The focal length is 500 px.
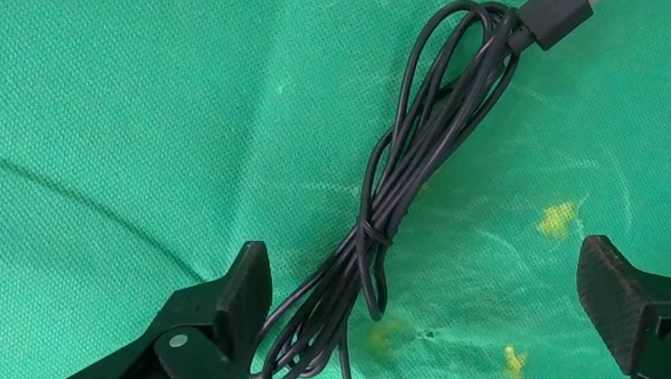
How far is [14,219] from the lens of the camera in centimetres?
15.4

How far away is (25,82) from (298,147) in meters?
0.076

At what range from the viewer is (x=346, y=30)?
15.6 cm

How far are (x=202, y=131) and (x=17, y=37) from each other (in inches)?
2.08

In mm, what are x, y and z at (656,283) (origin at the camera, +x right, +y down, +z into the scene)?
(77, 23, 111)

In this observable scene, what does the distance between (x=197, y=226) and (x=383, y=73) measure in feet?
0.245

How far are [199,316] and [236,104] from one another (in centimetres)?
6.9

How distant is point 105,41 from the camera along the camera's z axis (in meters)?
0.150

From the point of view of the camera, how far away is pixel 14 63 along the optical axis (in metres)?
0.149

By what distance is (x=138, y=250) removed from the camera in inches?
6.24

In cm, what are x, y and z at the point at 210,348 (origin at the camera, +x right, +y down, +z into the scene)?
(-2.4, 3.1, 9.8)

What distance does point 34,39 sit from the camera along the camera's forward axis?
14.9cm

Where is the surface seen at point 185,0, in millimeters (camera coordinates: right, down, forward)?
(-42, -53, 151)

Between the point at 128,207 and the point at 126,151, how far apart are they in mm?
17

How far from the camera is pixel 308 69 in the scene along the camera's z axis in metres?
0.156

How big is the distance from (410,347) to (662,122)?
12.2 cm

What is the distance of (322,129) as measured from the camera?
0.520 feet

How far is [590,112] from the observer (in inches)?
6.55
